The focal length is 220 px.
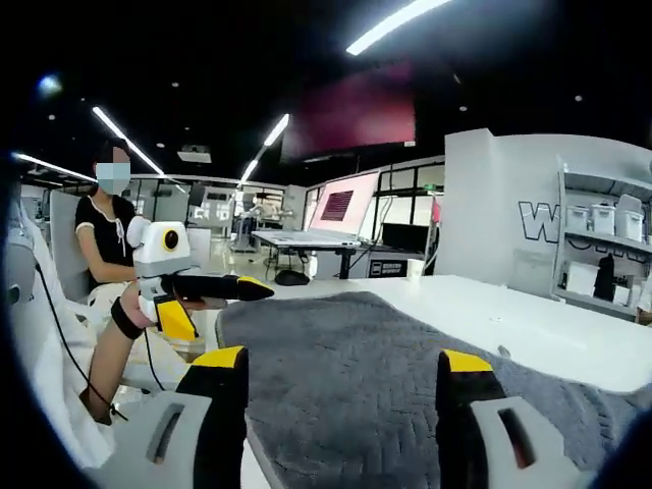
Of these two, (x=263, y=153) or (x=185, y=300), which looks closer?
(x=185, y=300)

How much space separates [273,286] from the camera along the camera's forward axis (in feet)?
1.77

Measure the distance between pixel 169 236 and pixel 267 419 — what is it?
8.86 inches

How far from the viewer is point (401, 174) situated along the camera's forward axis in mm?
4120

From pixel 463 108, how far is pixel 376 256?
2.18 metres

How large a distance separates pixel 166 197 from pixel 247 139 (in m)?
2.69

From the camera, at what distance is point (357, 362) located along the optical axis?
24.1 centimetres

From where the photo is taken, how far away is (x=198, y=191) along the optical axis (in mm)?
2700

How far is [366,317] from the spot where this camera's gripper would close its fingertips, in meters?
0.27

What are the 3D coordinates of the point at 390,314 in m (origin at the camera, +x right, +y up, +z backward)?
(0.104, -0.120, -0.422)

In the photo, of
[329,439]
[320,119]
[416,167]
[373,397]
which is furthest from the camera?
[416,167]

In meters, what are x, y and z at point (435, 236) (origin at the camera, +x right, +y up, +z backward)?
(1.278, 0.251, -2.676)

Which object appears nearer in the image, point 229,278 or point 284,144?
point 229,278

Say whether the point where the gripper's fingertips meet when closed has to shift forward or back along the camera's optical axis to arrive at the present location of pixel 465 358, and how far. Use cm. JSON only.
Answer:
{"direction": "back", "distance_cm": 4.2}

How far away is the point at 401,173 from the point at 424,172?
584 millimetres

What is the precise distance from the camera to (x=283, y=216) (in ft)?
16.18

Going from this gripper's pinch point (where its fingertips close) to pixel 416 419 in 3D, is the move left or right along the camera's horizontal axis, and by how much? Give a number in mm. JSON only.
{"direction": "right", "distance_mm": 58}

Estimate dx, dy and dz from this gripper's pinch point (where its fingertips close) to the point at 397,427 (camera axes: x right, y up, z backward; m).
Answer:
(0.038, -0.091, -0.008)

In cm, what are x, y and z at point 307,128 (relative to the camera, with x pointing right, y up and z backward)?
(-13.2, 51.4, -75.8)

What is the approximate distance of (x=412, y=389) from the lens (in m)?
0.19

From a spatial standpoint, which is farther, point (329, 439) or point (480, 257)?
point (480, 257)

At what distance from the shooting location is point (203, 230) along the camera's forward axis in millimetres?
3006

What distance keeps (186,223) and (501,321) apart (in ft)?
12.47

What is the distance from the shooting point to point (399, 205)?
4.16 meters

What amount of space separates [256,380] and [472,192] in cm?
290.7

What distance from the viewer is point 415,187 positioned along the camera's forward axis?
12.633 feet

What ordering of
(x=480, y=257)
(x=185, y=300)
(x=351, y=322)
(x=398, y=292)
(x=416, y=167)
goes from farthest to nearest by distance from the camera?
1. (x=416, y=167)
2. (x=480, y=257)
3. (x=398, y=292)
4. (x=351, y=322)
5. (x=185, y=300)
